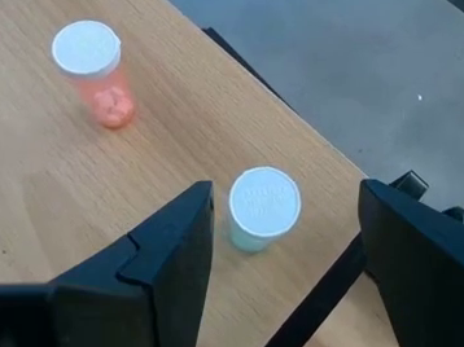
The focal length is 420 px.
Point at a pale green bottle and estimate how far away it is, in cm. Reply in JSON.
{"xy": [262, 209], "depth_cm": 15.1}
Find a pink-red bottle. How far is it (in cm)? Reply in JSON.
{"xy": [95, 73], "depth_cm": 16.9}
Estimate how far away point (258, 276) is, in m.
0.201
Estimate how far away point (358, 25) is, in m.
1.541
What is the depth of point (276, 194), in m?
0.154
